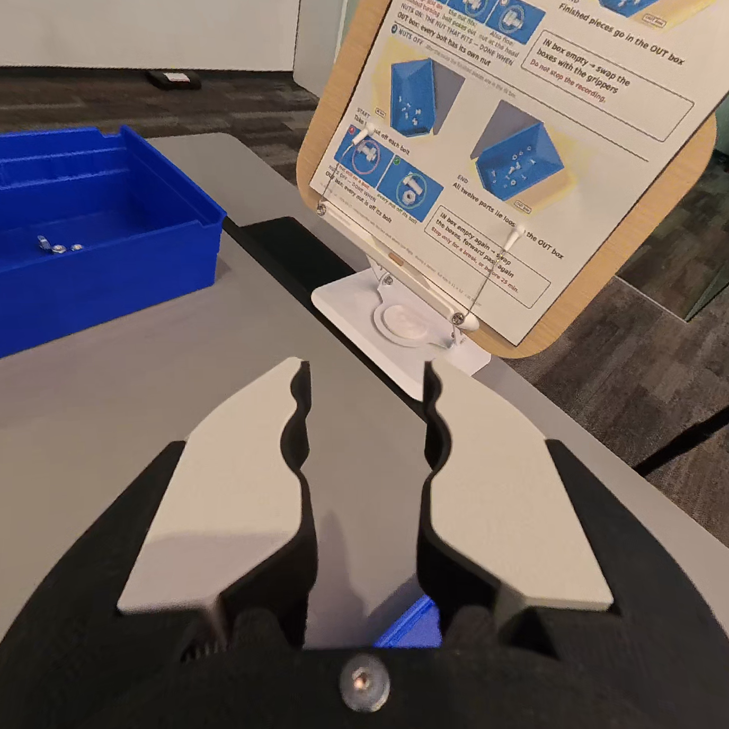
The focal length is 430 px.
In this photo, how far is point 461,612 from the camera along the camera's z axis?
0.194ft

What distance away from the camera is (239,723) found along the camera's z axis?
0.148 feet

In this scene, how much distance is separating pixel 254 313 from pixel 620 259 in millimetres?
391

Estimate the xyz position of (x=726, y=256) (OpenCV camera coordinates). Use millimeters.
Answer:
(2736, -803, 3232)

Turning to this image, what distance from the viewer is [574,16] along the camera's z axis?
335 millimetres

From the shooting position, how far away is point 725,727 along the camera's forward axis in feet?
0.15

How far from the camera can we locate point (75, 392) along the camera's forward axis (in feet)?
1.33

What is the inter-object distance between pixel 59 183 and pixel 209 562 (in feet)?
2.04

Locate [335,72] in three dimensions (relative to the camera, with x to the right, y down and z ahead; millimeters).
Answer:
(-30, -294, 450)

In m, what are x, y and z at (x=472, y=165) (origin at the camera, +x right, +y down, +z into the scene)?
(0.096, -0.175, 0.388)

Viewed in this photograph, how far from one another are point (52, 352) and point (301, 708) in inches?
19.24

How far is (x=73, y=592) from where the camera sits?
0.06m

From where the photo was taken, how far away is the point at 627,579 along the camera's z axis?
0.208 feet

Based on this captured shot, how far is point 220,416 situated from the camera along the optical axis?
0.332ft

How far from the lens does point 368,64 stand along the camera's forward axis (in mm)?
427
